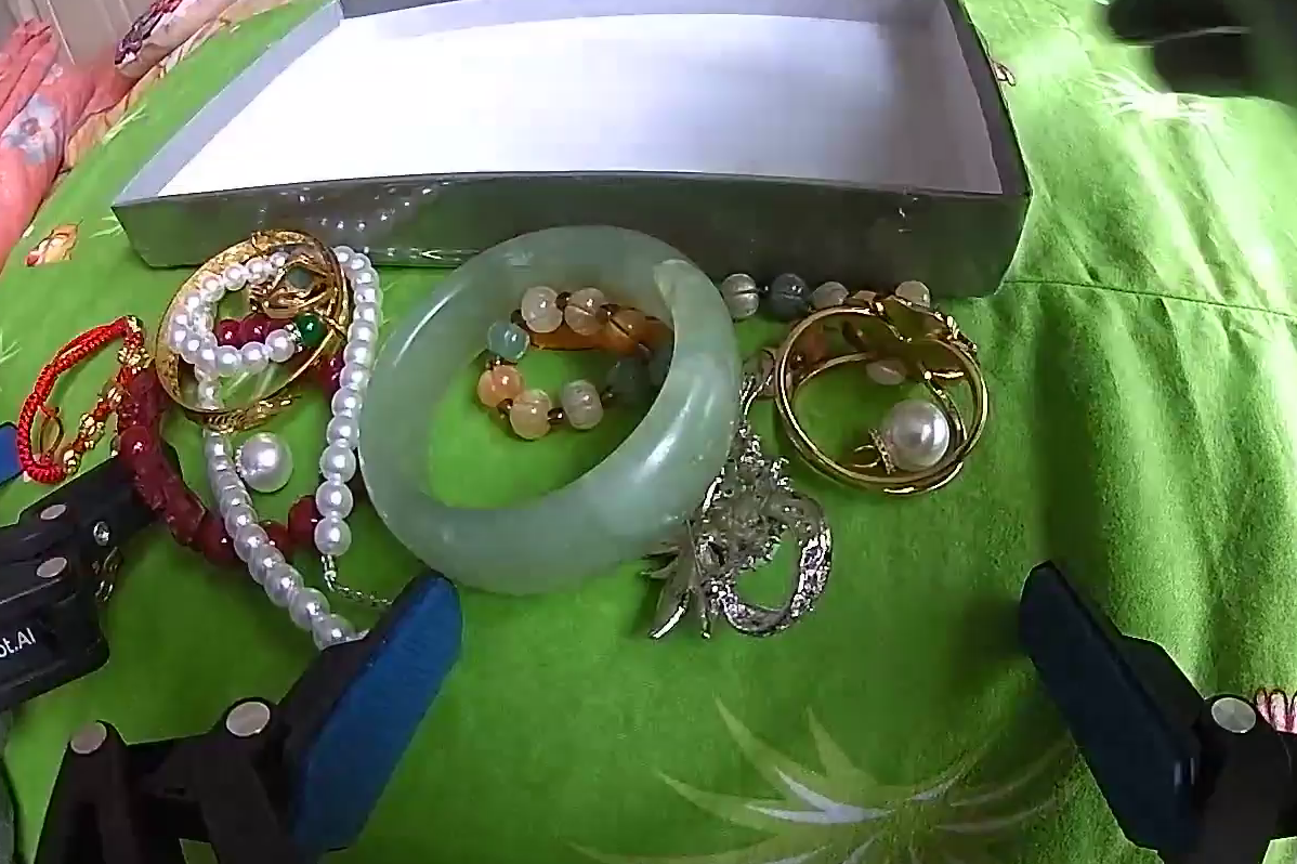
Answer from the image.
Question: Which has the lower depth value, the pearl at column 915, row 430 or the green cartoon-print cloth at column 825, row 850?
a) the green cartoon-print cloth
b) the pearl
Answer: a

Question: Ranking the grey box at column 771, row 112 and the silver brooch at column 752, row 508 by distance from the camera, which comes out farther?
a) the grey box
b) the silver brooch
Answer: a

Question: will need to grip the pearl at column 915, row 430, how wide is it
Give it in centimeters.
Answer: 1.4 cm

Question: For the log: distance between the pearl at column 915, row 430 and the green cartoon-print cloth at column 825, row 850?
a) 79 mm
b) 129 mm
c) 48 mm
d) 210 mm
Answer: a

